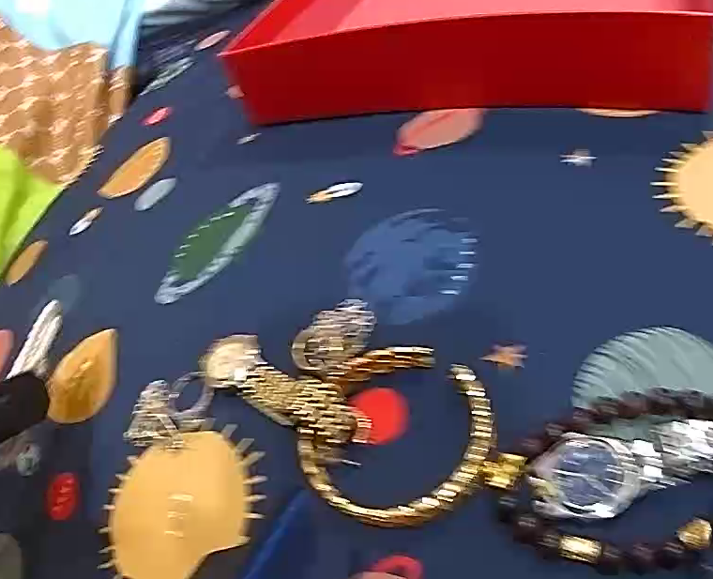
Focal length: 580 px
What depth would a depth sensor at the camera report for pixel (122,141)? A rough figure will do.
Pixel (122,141) sits about 399 millimetres away.
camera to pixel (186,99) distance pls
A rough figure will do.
The depth is 401 millimetres.
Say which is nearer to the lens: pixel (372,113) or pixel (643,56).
Pixel (643,56) is nearer the lens.
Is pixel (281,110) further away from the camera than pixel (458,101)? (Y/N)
Y
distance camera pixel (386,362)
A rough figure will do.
Depth: 188 millimetres.
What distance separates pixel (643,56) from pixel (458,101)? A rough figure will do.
Straight line: 87 millimetres.
